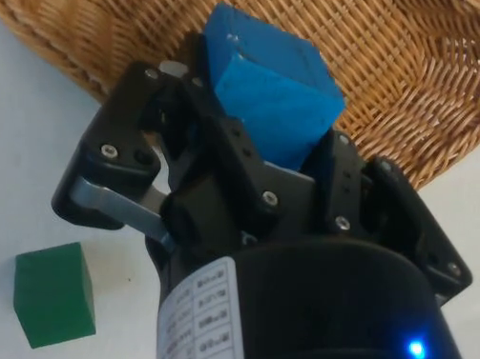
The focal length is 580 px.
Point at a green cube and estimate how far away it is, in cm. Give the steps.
Location: (52, 290)
Opposite edges: (42, 250), (63, 341)
Size in pixels = sqrt((63 - 42)**2 + (341 - 250)**2) = 93 px
True size ~ 6.9 cm
Depth = focal length * true size / size in pixels = 580 * 6.9 / 93 = 43.0 cm
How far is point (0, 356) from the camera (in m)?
0.507
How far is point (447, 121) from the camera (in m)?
0.387
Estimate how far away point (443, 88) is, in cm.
39.1
